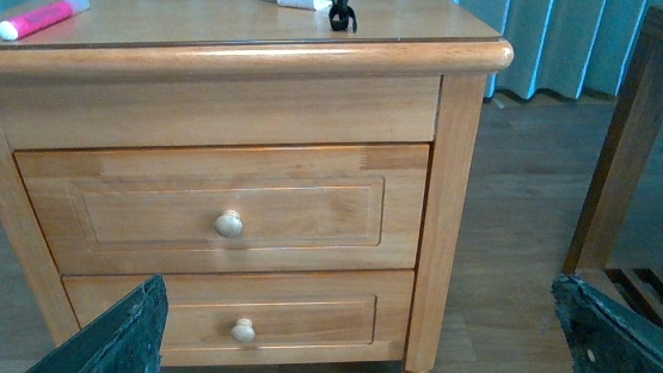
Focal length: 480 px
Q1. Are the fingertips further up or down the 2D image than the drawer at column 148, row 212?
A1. down

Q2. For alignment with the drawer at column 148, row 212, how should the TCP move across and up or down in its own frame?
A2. left: 167 mm, down: 182 mm

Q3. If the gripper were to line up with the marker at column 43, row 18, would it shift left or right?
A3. left

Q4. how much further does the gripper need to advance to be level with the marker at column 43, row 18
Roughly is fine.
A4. roughly 361 mm

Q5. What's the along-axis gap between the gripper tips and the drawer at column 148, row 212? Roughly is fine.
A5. roughly 298 mm

